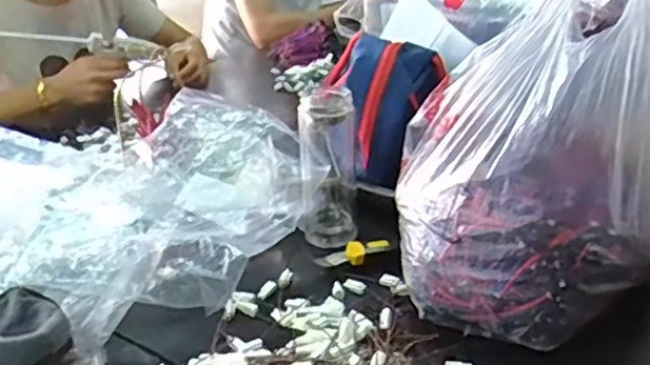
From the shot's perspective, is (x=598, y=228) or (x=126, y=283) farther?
(x=126, y=283)

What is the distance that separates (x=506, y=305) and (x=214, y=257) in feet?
0.972

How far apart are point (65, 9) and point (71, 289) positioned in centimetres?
85.7

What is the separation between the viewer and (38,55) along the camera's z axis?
1.368m

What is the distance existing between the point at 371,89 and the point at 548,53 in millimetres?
266

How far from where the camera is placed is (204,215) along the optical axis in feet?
2.603

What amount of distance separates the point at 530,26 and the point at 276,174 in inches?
14.38

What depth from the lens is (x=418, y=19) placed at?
1.022 m

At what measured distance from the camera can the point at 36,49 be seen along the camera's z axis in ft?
4.466

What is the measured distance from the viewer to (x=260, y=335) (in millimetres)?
646

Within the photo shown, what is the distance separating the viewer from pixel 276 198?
0.832m

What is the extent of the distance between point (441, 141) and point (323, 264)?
0.193 m

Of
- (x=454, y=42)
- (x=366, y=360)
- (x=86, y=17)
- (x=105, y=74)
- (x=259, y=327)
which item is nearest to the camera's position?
(x=366, y=360)

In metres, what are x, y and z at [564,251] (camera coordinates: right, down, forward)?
(0.221, 0.064, 0.587)

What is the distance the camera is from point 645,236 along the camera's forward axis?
0.613 m

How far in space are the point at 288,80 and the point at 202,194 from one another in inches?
26.43

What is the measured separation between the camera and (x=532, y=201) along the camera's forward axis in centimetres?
59.6

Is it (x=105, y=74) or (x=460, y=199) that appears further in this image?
(x=105, y=74)

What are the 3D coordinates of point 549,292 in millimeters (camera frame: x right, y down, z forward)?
(206, 101, 583)

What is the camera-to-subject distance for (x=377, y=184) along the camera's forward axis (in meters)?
0.835

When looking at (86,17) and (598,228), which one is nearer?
(598,228)

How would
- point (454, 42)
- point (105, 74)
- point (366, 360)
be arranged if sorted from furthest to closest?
point (105, 74) > point (454, 42) > point (366, 360)

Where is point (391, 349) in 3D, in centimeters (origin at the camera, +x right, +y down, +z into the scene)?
(6.2, 15.6, 60.6)
